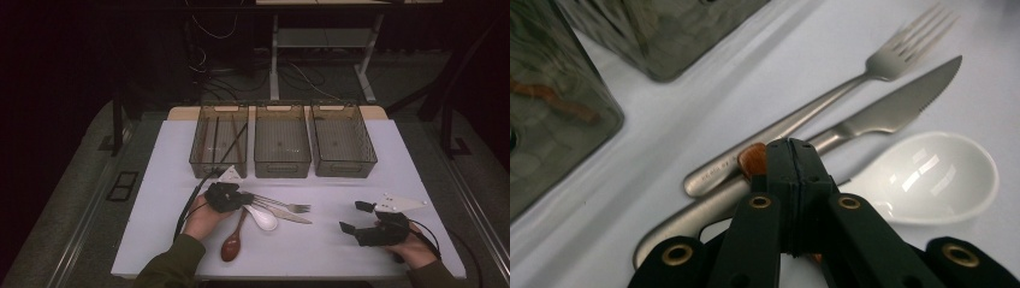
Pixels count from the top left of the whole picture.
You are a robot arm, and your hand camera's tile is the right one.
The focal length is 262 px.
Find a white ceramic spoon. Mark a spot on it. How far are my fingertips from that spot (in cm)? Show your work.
Where the fingertips would meet: at (787, 161), depth ≈ 11.4 cm
White ceramic spoon: at (930, 174), depth ≈ 12.7 cm
Forward = object depth - fingertip depth = 12.7 - 11.4 = 1.3 cm
Right of the fingertips ≈ 7.1 cm
Down from the fingertips ≈ 0.7 cm
Straight-line distance = √(forward² + right² + down²) = √(1.3² + 7.1² + 0.7²) = 7.3 cm
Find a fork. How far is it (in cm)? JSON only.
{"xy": [882, 59], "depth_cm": 17.1}
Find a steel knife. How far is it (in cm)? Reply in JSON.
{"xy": [901, 101], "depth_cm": 15.5}
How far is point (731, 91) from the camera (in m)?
0.15
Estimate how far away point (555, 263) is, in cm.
10.2
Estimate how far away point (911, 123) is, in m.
0.15
